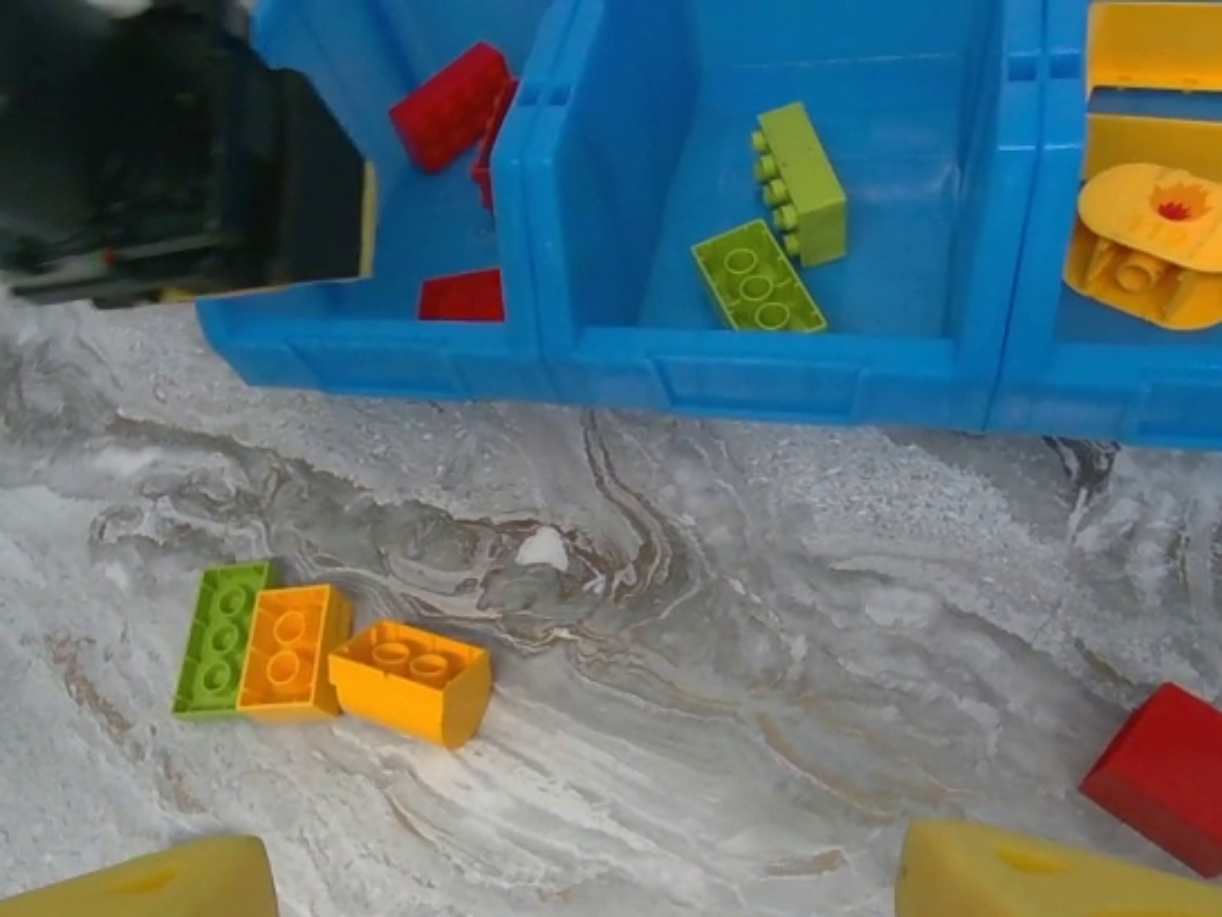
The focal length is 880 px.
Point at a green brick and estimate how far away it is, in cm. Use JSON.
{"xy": [220, 637], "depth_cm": 34.5}
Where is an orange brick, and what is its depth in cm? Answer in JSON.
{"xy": [292, 651], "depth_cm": 32.5}
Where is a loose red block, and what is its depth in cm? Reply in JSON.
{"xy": [1193, 776], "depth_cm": 22.9}
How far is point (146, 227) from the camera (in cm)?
20.3
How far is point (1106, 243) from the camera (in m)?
0.31
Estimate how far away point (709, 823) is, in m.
0.28
